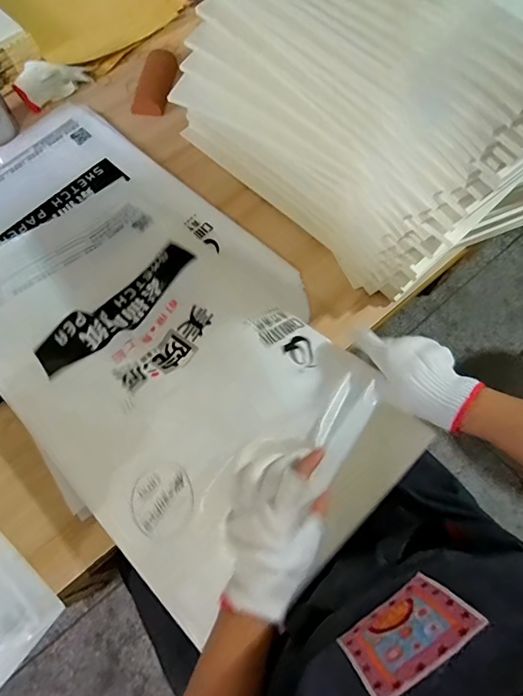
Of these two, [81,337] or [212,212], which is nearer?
[81,337]

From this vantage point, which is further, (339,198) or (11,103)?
(11,103)

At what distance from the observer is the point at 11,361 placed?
1.934ft

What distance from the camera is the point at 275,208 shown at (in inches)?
29.69

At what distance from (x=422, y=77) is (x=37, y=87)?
2.469ft

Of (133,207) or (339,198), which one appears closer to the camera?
(339,198)

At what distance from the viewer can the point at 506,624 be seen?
27.3 centimetres

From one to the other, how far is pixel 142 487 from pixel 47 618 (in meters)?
0.189

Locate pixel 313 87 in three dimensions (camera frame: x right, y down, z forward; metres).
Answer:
(0.067, -0.334, 0.544)

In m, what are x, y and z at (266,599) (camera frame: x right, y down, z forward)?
(0.003, 0.226, 0.409)

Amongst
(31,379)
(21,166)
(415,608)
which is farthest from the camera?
(21,166)

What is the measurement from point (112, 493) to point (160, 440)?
0.085 m

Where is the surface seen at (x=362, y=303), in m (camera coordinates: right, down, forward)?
(0.158, -0.071, 0.691)

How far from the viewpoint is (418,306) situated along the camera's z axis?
5.095ft

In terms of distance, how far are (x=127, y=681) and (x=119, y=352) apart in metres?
1.074

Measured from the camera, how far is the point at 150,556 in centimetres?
50.5

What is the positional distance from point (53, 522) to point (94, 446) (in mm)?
136

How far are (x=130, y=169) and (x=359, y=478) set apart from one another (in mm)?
648

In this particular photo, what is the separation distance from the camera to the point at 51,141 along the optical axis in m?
0.804

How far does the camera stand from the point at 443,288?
1577 millimetres

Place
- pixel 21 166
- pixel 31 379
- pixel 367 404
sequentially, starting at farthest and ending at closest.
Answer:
1. pixel 21 166
2. pixel 31 379
3. pixel 367 404

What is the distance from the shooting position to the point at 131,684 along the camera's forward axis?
119.5 cm

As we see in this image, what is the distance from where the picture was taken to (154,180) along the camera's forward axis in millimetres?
762
